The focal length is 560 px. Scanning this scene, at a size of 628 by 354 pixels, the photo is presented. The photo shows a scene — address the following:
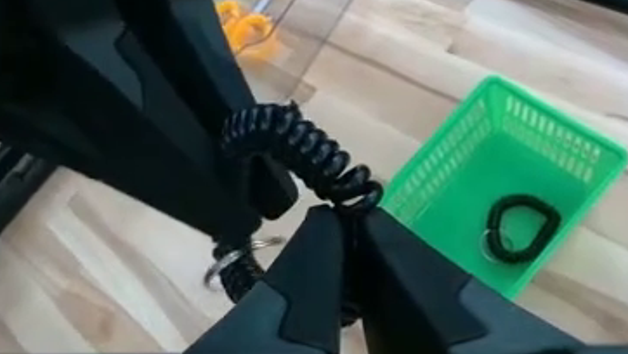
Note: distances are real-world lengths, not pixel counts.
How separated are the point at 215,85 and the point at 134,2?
1.27 inches

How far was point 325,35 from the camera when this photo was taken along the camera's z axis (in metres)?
0.559

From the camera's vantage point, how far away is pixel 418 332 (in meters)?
0.069

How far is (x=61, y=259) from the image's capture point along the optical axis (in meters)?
0.546

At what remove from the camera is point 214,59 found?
0.133 m

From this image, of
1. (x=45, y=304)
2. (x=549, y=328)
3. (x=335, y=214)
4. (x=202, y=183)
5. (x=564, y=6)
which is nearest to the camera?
(x=549, y=328)

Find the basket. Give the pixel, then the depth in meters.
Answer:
(446, 181), 0.450 meters

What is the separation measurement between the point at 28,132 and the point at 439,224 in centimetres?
35.6

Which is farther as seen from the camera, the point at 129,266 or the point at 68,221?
the point at 68,221

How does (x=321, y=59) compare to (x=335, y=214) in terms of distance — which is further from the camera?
(x=321, y=59)

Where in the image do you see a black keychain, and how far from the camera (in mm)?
(519,229), 422 mm

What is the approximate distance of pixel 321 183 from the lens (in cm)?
10.8

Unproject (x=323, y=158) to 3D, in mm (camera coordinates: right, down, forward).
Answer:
(2, -4, 108)

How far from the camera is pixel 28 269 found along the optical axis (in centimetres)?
55.3

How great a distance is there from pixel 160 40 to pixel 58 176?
514 millimetres

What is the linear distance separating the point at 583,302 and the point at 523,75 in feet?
0.624

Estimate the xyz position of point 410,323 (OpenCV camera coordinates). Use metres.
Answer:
(0.012, 0.018, 0.071)

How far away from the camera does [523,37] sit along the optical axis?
1.605 ft

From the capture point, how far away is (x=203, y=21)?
135mm
